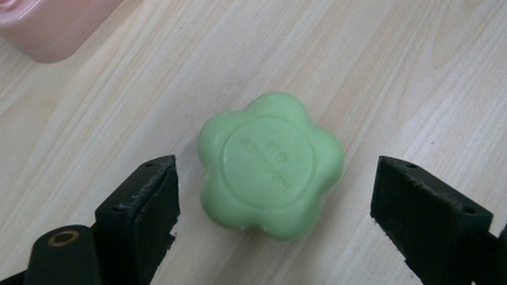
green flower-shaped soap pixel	(x=271, y=164)
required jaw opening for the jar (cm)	not visible
